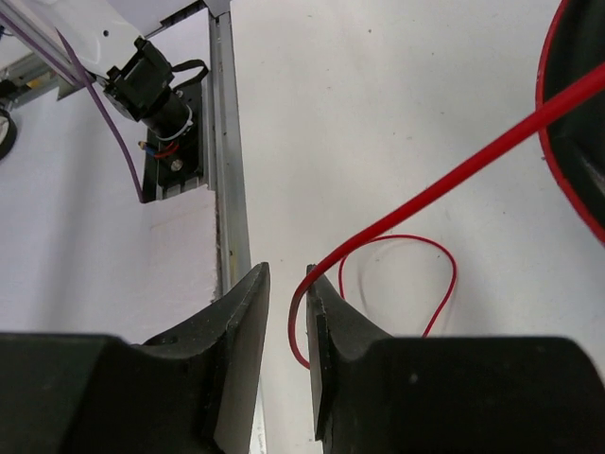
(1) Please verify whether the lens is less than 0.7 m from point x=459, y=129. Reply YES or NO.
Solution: YES
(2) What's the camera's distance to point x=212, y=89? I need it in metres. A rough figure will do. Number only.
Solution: 0.59
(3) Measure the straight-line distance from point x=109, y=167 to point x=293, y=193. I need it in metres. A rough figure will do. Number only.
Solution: 0.35
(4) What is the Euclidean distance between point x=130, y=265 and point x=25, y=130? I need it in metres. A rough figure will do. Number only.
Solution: 0.52
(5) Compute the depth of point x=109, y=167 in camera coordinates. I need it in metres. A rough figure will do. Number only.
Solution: 0.59
